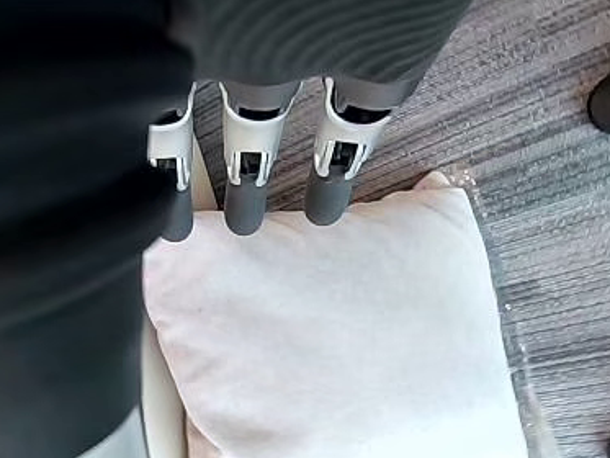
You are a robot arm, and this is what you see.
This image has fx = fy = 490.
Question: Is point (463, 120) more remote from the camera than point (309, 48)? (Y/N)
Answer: Y

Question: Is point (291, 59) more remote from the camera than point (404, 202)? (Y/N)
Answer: N

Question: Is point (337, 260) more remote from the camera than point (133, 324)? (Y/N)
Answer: Y

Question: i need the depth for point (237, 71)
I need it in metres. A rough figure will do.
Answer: 0.10 m

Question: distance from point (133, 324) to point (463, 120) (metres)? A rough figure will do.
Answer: 0.56 m

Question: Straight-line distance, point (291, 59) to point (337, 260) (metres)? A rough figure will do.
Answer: 0.40 m

